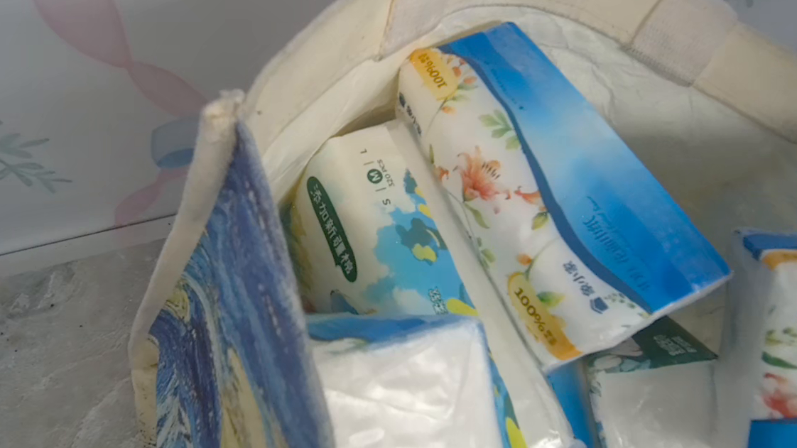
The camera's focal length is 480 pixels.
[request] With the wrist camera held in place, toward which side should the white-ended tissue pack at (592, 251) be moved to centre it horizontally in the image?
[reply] left
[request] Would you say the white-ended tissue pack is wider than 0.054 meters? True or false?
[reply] true
